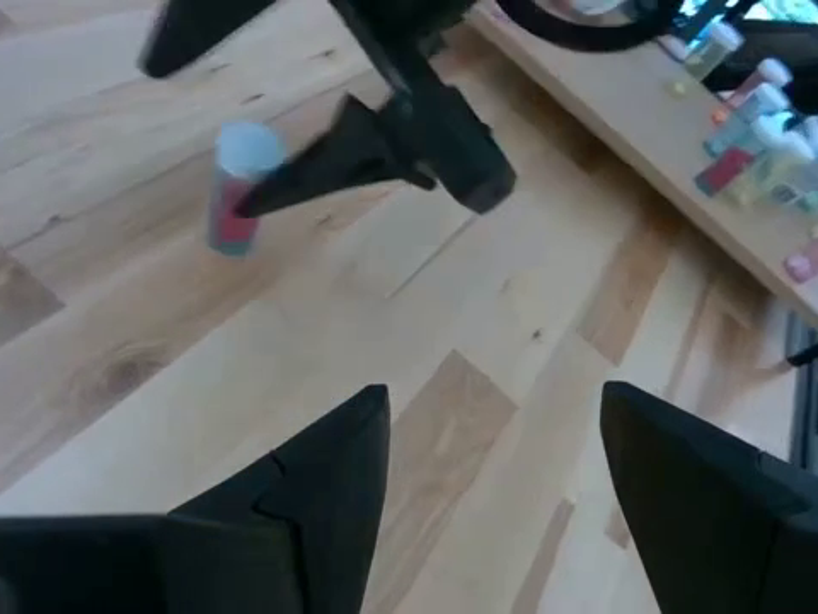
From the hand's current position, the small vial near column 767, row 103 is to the right.
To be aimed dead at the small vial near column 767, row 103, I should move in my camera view up.
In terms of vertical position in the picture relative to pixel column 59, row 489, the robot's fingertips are further up.
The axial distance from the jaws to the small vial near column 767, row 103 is 35.3 cm.
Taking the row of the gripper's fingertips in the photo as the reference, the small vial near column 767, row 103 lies above it.
